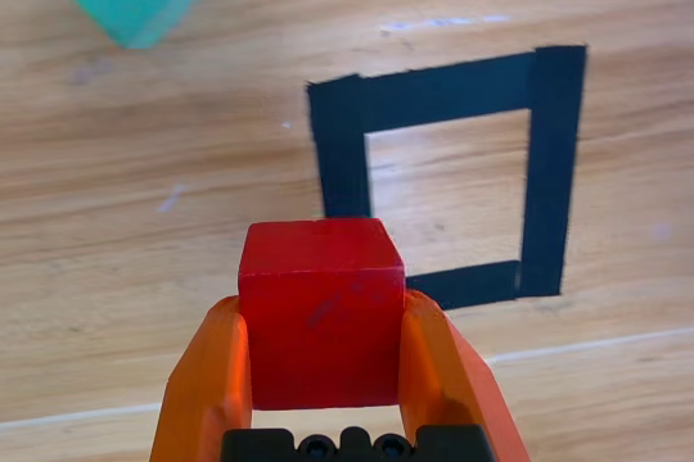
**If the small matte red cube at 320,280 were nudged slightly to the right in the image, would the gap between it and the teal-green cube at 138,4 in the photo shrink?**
no

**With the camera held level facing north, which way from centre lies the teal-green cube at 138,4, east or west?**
west

